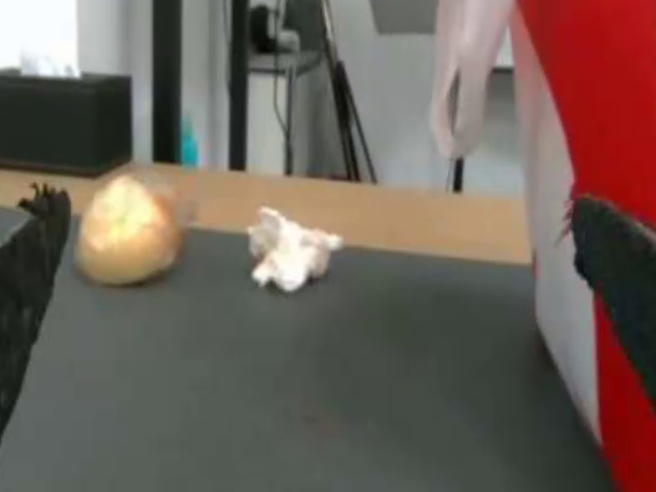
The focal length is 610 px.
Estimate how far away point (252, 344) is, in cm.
42.2
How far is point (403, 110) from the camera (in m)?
3.07
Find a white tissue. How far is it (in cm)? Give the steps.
Pixel: (291, 252)
Edges: (249, 240), (325, 271)
Size in pixels = sqrt((325 - 249)^2 + (271 - 240)^2) = 82 px
Actual size ≈ 6.8 cm
Distance from the camera = focal length * actual size / size in pixels = 610 * 6.8 / 82 = 50.6 cm
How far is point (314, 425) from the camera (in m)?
0.34
